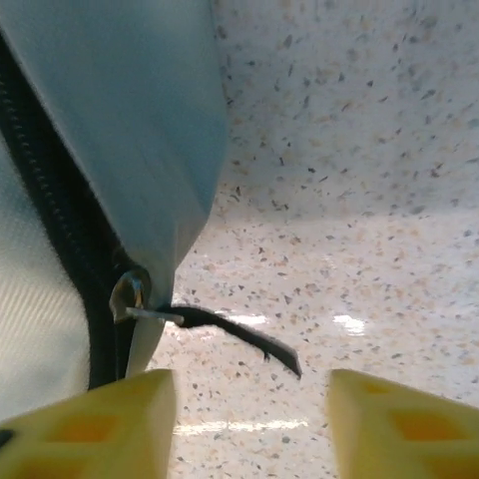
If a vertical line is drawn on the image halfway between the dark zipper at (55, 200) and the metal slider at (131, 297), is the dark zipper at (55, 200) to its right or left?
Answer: Left
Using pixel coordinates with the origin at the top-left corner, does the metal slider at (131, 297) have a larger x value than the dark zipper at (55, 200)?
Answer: Yes
